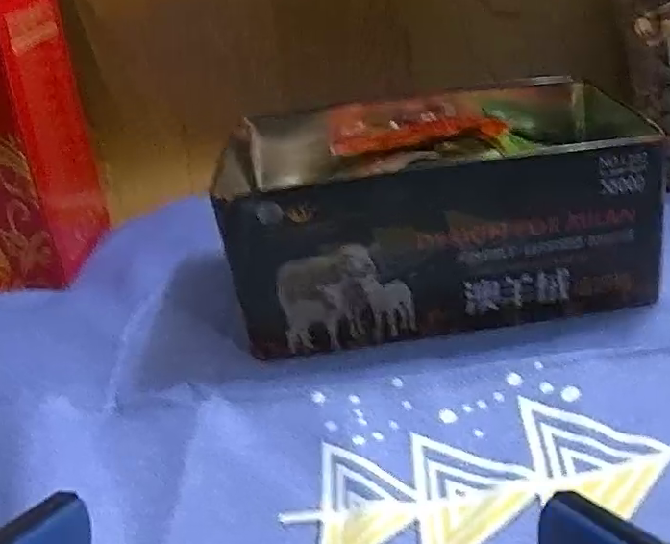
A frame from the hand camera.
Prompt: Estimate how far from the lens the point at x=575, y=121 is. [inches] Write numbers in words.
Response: Sixteen inches.

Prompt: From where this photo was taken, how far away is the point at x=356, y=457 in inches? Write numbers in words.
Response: Eleven inches.

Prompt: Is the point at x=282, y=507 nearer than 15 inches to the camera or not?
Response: Yep.

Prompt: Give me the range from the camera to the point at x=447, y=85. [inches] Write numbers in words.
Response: Twenty inches.

